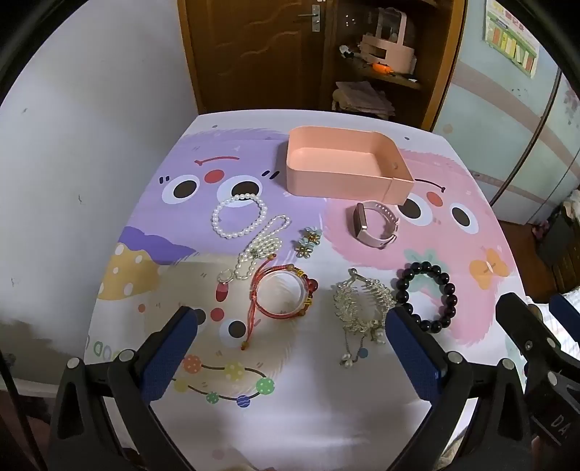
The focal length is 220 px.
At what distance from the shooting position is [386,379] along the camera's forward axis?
176mm

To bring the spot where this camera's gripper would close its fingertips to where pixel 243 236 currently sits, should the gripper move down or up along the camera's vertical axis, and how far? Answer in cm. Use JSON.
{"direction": "up", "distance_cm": 4.7}

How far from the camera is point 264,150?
363 mm

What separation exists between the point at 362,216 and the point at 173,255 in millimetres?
236

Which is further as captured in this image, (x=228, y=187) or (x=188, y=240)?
(x=228, y=187)

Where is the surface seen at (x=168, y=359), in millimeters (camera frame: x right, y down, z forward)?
(-48, 46, 72)

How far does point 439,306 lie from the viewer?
8.48 inches

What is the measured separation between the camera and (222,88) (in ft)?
3.808

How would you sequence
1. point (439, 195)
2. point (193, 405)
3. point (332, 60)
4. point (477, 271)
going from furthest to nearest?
point (332, 60)
point (439, 195)
point (477, 271)
point (193, 405)

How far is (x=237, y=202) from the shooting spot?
29.7 centimetres

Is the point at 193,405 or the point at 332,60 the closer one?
the point at 193,405

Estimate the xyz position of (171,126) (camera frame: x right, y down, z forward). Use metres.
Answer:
(-0.667, -0.683, 1.009)

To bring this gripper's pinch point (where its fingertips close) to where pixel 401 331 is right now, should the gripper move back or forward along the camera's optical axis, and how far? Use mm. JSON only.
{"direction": "back", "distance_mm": 48}

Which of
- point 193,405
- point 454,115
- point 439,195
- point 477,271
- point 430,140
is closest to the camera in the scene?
point 193,405

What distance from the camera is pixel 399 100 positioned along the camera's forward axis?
0.839 metres

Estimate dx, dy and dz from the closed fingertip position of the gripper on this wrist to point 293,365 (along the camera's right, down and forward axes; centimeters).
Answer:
(0.4, 7.7, 5.8)

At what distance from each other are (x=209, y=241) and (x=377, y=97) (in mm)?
1211

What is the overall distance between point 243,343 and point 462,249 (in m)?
0.319

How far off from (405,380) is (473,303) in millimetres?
146

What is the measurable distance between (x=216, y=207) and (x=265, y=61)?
1288mm

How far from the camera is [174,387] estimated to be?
16.9 centimetres

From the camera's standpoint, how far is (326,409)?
164 mm

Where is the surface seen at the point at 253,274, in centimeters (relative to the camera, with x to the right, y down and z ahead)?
(-3.8, 3.1, 23.9)

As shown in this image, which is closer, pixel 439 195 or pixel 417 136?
pixel 439 195

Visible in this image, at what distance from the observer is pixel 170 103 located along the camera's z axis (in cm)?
94.2

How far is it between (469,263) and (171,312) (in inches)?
15.57

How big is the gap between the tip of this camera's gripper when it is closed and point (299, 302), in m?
0.095
